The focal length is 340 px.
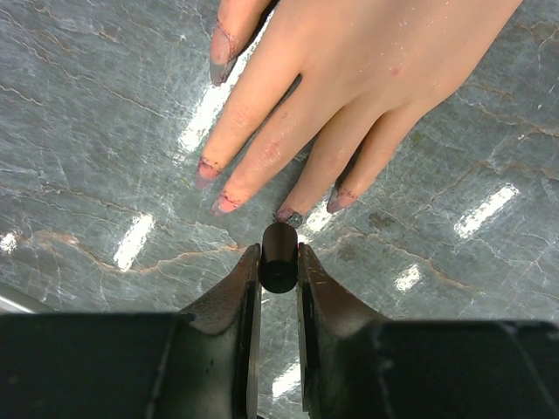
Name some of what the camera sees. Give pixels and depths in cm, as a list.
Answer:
- nails (288, 214): 17.3 cm

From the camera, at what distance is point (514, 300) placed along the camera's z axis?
0.202 m

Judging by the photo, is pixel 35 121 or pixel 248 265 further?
pixel 35 121

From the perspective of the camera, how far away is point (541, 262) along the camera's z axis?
188 mm

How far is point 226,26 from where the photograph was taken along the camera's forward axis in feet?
0.422

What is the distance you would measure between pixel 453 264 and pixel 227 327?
0.540 ft

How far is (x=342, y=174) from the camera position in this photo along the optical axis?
166mm

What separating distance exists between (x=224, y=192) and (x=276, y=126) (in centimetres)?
4.8

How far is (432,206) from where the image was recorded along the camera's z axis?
0.176 meters

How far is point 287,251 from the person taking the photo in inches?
5.42

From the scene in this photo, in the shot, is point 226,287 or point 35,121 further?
point 35,121

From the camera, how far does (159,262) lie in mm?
205

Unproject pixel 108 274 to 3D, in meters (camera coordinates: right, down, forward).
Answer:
(-0.110, 0.040, 0.212)

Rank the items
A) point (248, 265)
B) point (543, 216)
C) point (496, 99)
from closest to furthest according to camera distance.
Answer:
point (248, 265)
point (496, 99)
point (543, 216)

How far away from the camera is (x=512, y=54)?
0.462 ft

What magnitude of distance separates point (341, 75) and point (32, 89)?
0.146 meters

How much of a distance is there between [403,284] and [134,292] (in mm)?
167

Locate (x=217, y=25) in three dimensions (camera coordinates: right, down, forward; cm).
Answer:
(-2.6, -7.2, 13.1)
